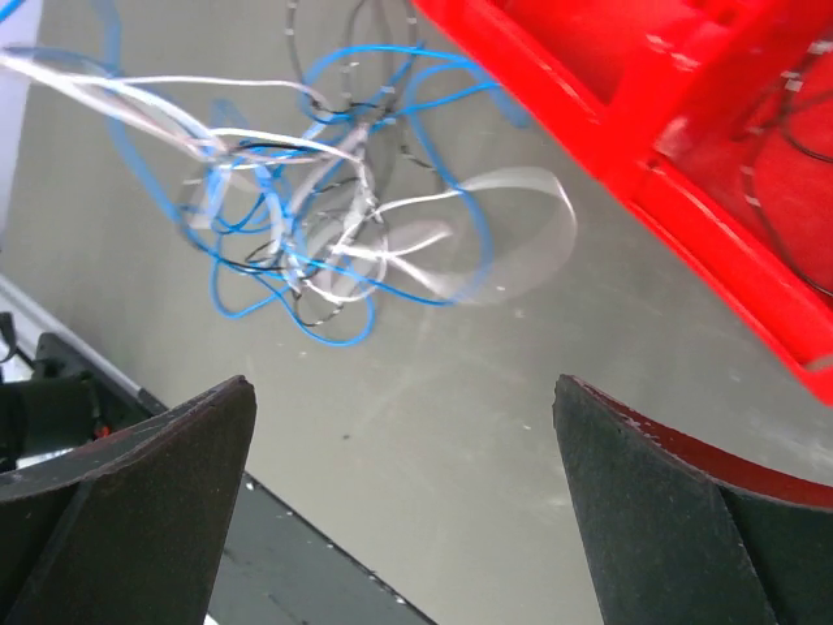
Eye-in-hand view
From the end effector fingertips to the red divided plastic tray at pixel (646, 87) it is 12.9 cm.
